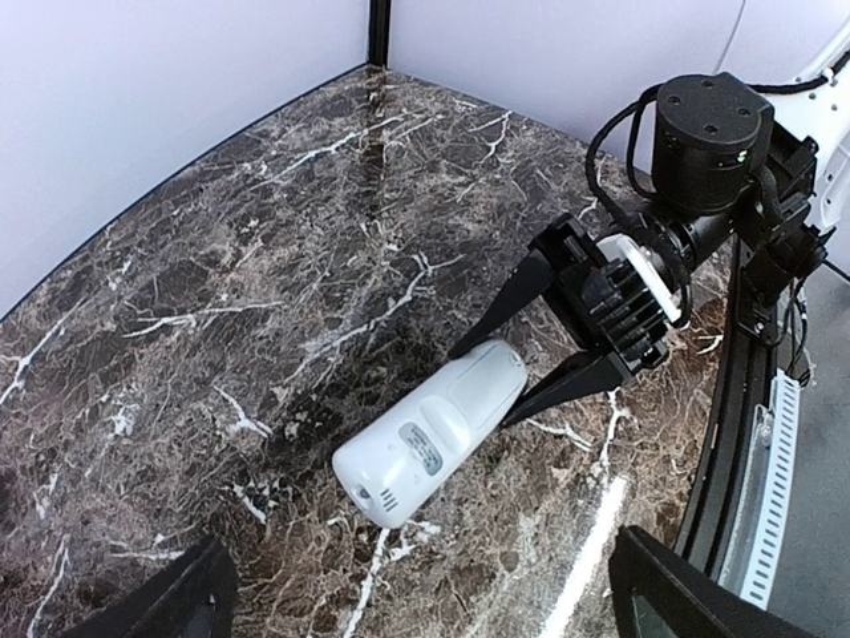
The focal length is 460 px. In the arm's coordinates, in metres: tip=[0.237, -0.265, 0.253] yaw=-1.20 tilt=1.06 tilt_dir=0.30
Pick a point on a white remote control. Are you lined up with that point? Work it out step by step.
White remote control: at (391, 465)
Where the gripper would land if lowered straight down: (385, 597)
Gap right in the picture ≈ -0.004 m
Gap up in the picture ≈ 0.054 m
Picture right, in the arm's axes = (cos(yaw), sin(yaw)) = (cos(-1.20), sin(-1.20)) = (0.362, -0.932)
Picture up, in the arm's axes = (-sin(yaw), cos(yaw)) = (0.932, 0.362)
Move = gap right × picture right + gap up × picture up = -0.004 × (0.362, -0.932) + 0.054 × (0.932, 0.362) = (0.049, 0.023) m
Target = tip + move = (0.237, -0.265) + (0.049, 0.023) = (0.286, -0.242) m
Distance to move = √(0.049² + 0.023²) = 0.054 m
Lined up (within 0.02 m)? 0.054 ≥ 0.02, so no
